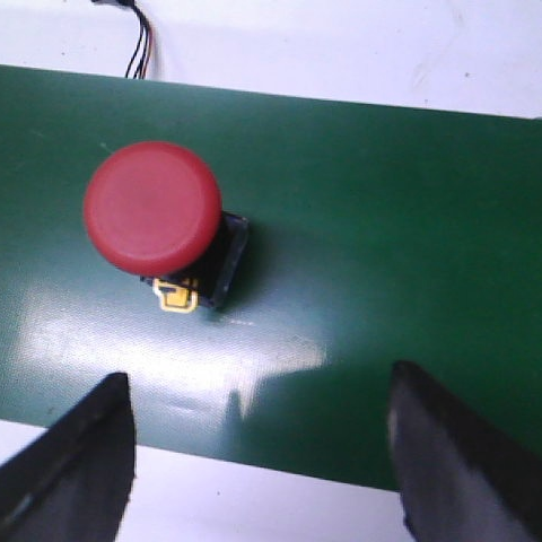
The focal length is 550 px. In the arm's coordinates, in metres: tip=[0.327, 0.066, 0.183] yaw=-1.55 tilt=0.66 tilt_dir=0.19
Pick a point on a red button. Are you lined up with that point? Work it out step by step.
Red button: at (153, 207)
Spot straight below the gripper: (299, 415)
Gap right in the picture: about -0.029 m
Gap up in the picture: about 0.052 m
Picture right, in the arm's axes = (cos(yaw), sin(yaw)) = (cos(-1.55), sin(-1.55)) = (0.021, -1.000)
Picture up, in the arm's axes = (-sin(yaw), cos(yaw)) = (1.000, 0.021)
Move = gap right * picture right + gap up * picture up = -0.029 * (0.021, -1.000) + 0.052 * (1.000, 0.021) = (0.051, 0.030) m
Target = tip + move = (0.327, 0.066) + (0.051, 0.030) = (0.378, 0.096) m
Length of the move = sqrt(0.051^2 + 0.030^2) = 0.059 m
Lined up (within 0.02 m)? 0.059 >= 0.02, so no
